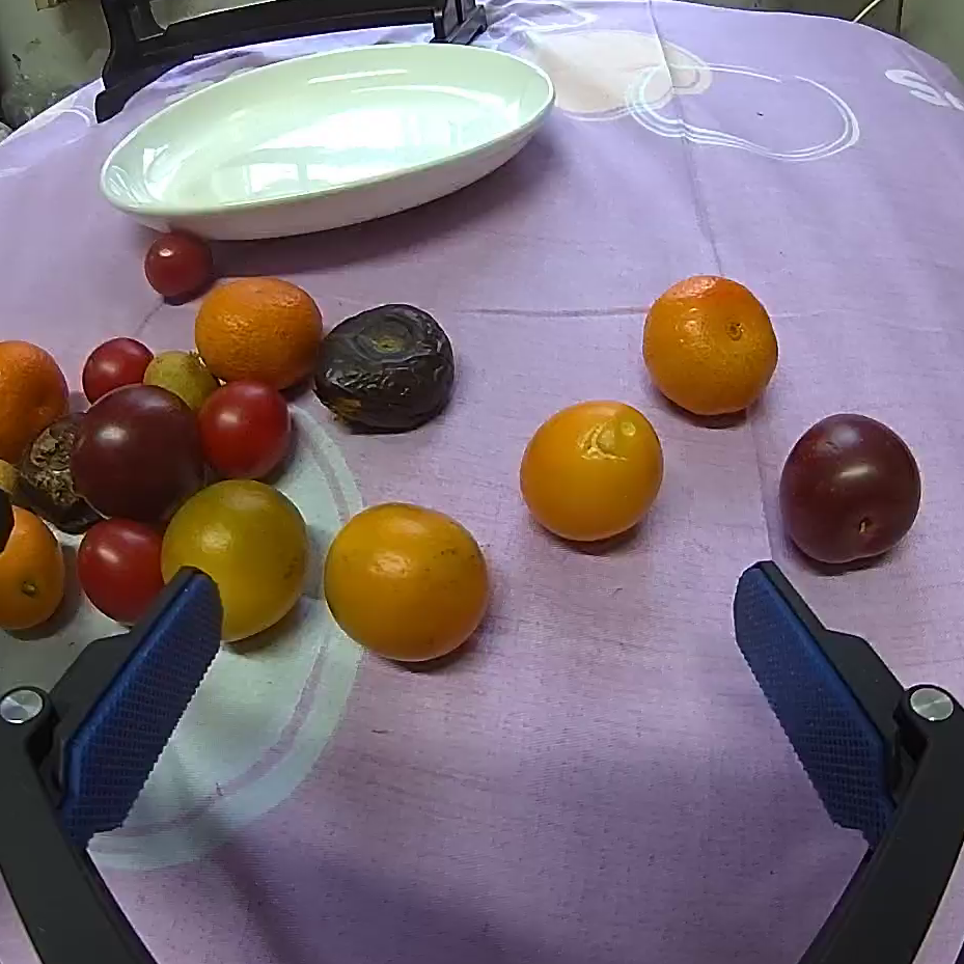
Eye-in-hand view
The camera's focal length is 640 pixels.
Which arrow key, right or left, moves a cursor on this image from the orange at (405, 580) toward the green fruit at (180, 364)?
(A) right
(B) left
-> B
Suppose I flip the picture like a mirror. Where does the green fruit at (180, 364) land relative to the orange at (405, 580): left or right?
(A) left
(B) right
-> B
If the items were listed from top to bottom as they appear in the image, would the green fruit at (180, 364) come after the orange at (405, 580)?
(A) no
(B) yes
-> A
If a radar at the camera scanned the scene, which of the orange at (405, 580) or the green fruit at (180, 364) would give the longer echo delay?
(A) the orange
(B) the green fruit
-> B
